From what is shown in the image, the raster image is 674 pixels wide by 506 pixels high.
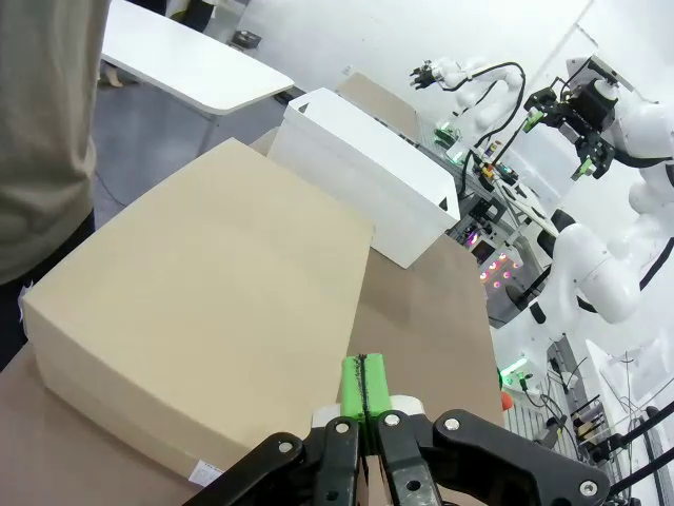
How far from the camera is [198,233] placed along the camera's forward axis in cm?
29.6

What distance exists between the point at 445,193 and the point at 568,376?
33.07 inches

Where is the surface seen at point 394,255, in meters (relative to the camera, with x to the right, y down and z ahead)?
(0.094, -0.034, 0.712)

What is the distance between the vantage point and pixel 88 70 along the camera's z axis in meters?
0.321

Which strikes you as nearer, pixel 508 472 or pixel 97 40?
pixel 508 472

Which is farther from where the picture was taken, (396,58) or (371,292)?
(396,58)

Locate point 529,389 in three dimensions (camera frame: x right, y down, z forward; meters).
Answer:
(0.472, 0.297, 0.868)

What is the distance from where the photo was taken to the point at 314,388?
10.16 inches

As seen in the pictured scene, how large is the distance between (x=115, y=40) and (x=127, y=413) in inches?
44.37

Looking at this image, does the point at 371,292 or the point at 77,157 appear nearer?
the point at 77,157

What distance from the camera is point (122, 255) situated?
237 millimetres

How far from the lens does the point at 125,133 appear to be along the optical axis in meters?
1.946

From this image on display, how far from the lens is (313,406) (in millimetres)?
247

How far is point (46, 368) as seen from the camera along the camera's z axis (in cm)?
21.4

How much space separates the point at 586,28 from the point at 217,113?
335.5cm

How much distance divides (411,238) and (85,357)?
1.909 ft

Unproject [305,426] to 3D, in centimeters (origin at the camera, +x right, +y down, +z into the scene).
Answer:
(-2.5, 9.9, 23.3)

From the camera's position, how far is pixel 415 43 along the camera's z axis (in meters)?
2.864

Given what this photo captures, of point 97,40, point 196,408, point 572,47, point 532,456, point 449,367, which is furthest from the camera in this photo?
point 572,47

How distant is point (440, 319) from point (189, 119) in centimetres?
250.1

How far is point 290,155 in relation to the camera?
2.117ft

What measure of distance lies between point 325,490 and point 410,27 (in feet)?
11.575

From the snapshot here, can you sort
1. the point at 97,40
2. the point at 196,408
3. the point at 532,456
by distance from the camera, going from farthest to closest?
the point at 97,40, the point at 196,408, the point at 532,456
